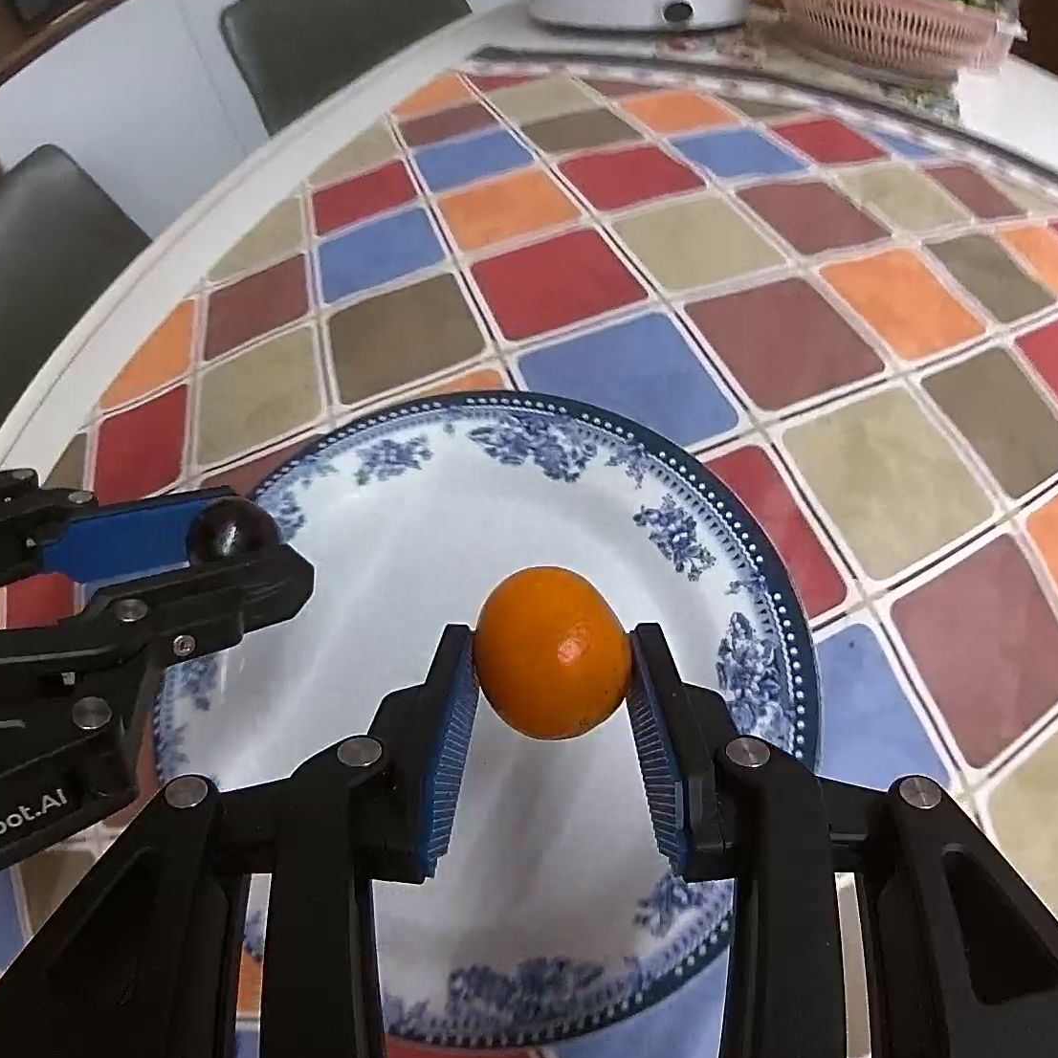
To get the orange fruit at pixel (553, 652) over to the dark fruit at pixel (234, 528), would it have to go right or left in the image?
left
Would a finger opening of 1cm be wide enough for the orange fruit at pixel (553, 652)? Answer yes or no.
No
